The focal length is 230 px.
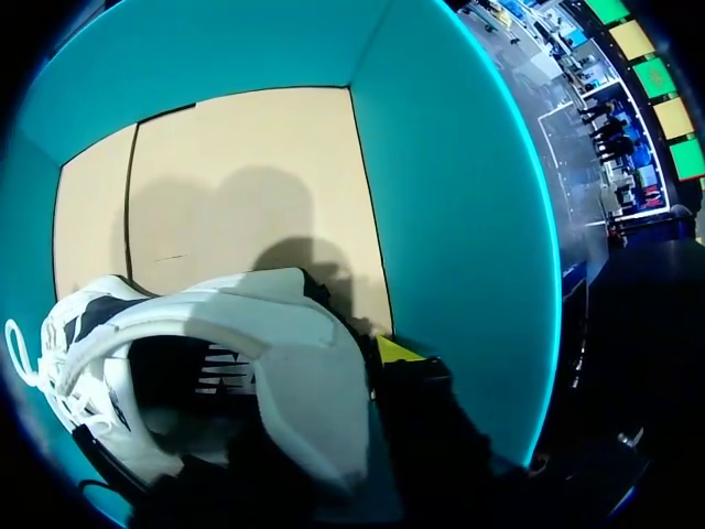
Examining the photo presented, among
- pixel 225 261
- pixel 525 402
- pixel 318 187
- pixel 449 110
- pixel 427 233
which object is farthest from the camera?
pixel 318 187

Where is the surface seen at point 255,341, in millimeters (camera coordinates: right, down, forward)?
(-31, 26, 62)

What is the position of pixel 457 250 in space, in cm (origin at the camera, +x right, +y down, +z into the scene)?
(4.7, -0.2, 10.2)

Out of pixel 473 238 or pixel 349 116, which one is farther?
pixel 349 116

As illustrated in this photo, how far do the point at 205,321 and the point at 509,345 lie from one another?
0.113m

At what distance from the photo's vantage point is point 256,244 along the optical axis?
0.156 m

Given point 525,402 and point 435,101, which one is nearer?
point 525,402

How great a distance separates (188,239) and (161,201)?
0.043 metres

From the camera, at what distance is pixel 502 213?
0.074 meters

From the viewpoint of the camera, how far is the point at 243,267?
0.152 m

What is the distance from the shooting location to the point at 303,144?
0.557 feet

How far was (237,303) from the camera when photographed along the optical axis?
71mm

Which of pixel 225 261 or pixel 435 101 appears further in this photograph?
pixel 225 261

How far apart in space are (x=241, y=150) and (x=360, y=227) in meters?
0.114

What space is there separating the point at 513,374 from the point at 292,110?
0.761 feet

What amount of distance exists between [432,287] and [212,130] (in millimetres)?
203

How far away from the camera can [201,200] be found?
143 millimetres

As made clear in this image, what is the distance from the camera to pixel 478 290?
92 millimetres

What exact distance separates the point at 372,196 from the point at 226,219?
0.373 ft

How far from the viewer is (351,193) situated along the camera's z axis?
0.180 metres

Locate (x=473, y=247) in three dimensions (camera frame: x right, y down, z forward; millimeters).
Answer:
(50, -3, 92)

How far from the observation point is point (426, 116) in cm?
10.1

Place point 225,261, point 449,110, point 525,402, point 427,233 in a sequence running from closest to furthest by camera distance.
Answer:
point 525,402 → point 449,110 → point 427,233 → point 225,261
